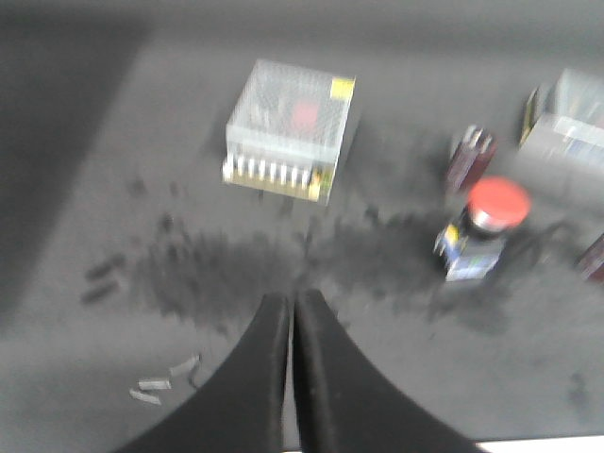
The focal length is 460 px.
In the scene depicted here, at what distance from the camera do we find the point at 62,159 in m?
0.41

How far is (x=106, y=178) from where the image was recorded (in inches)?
15.75

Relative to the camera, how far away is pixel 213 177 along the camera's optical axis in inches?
16.17

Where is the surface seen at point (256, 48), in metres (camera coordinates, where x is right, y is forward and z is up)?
(-0.043, 0.554, 0.186)

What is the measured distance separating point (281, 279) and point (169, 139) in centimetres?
18.2

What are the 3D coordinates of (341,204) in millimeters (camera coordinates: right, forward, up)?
(42, 405, 1)

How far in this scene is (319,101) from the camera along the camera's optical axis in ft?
1.43

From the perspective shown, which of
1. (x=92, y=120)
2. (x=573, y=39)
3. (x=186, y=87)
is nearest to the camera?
(x=92, y=120)

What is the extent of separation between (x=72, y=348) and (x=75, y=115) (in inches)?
9.39

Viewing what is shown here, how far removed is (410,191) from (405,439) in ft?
1.23

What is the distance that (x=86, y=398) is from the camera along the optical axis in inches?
11.22

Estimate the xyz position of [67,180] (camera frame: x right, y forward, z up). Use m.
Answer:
(-0.189, 0.395, 0.021)

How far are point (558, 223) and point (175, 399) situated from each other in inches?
13.63

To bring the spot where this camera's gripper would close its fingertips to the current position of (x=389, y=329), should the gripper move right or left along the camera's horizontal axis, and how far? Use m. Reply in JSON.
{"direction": "right", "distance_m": 0.068}

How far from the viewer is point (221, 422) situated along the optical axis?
6.5 cm

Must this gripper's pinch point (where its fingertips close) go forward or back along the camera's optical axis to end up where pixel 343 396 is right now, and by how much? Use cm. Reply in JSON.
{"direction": "back", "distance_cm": 4.7}

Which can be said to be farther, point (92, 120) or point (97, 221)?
point (92, 120)

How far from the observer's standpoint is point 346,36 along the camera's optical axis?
0.59 meters

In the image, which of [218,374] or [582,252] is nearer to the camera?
[218,374]

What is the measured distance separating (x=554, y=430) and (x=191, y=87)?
1.405ft

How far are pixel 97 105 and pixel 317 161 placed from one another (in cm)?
23.2

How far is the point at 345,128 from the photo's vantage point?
0.47 meters

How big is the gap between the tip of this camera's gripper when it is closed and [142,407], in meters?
0.21

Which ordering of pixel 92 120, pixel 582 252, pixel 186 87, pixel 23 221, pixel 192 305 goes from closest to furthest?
pixel 192 305 < pixel 23 221 < pixel 582 252 < pixel 92 120 < pixel 186 87

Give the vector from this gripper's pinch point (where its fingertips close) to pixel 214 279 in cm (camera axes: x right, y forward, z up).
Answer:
(-5.8, 22.4, -2.5)

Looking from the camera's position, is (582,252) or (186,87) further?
(186,87)

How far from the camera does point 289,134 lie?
0.40m
